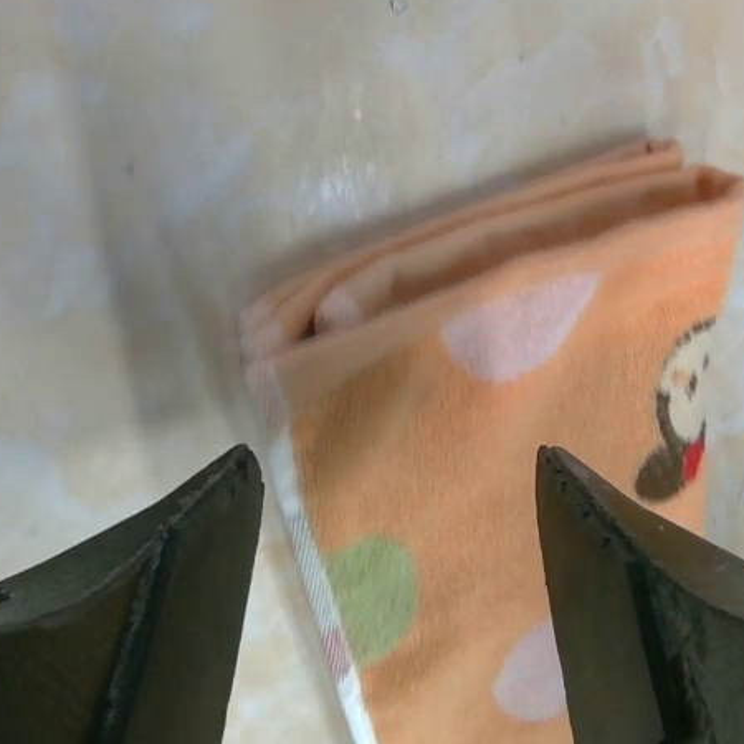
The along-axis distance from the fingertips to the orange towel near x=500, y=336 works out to 31 mm.
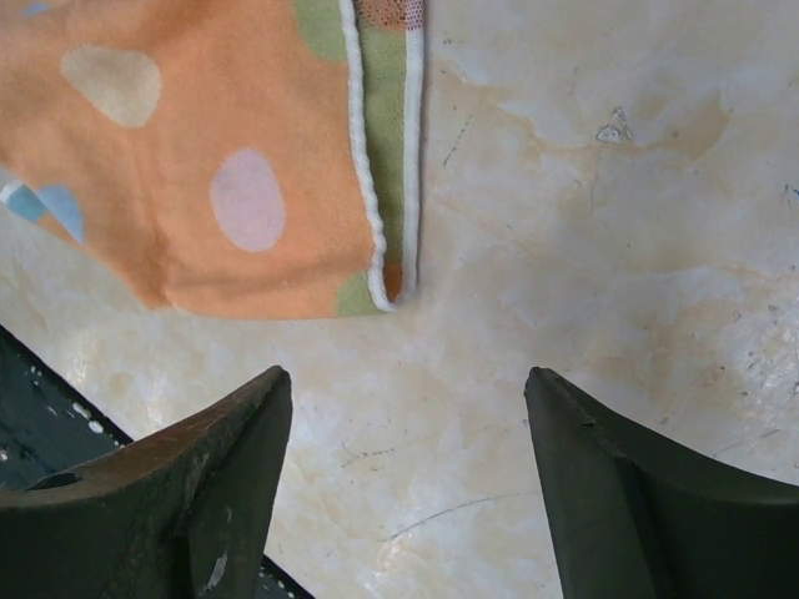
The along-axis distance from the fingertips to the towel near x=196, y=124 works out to 144 mm.
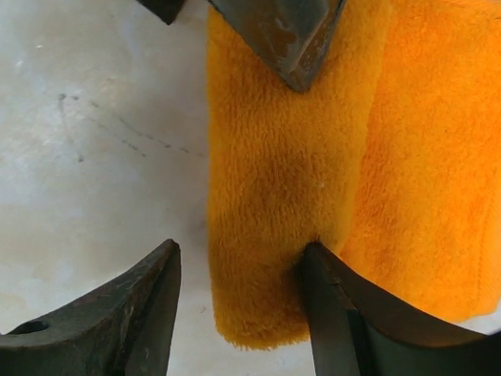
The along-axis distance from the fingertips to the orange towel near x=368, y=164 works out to 25 mm.
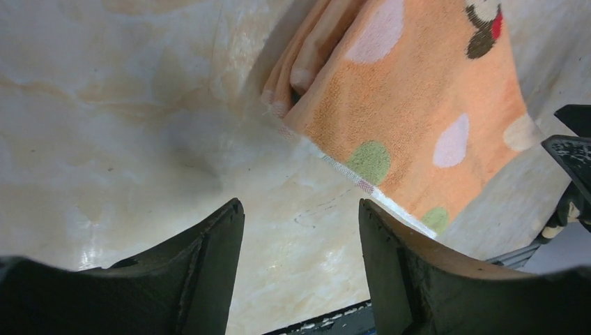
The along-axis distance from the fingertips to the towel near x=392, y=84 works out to 51 mm.
